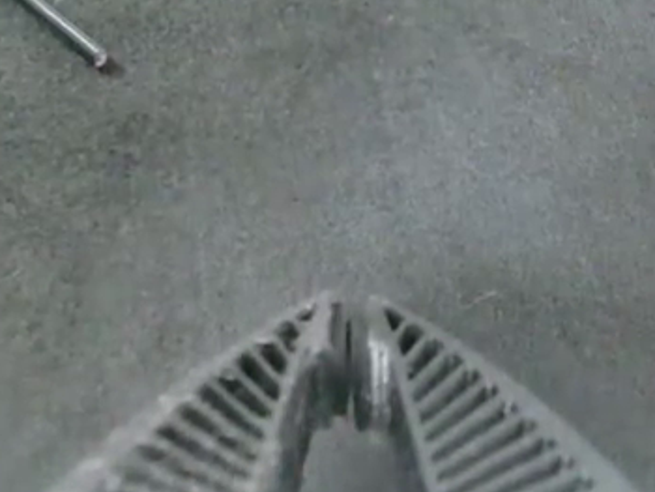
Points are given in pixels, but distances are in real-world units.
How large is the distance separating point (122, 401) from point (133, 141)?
0.169 ft

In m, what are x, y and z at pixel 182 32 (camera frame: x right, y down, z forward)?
(-0.031, -0.046, 0.183)

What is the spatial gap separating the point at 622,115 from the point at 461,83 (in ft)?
0.119

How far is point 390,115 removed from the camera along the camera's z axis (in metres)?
0.179

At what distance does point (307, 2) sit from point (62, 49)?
52mm

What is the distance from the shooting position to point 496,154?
0.177 metres

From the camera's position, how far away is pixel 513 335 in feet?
0.550

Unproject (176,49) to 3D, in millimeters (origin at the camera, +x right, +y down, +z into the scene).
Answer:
(-32, -42, 182)

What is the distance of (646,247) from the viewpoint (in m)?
0.173

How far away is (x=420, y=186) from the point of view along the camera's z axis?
175mm

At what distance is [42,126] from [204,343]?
56 mm

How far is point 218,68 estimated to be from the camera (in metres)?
0.181

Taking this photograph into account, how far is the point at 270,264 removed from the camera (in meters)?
0.170

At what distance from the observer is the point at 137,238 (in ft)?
0.560

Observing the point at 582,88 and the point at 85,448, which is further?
the point at 582,88

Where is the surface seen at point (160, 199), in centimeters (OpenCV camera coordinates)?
(-3.3, -0.9, 17.3)

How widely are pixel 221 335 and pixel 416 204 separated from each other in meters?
0.046

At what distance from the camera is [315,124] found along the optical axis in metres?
0.178

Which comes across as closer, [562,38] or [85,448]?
[85,448]
